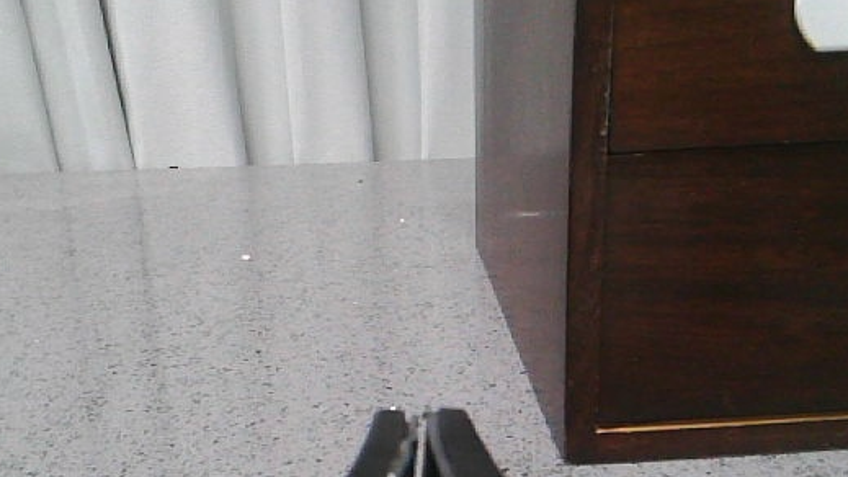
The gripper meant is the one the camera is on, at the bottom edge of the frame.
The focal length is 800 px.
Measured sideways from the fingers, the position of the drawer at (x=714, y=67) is 9.6 centimeters right.
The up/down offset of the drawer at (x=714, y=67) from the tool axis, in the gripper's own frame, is 3.3 centimeters up.
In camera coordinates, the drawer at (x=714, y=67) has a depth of 25.5 centimeters.
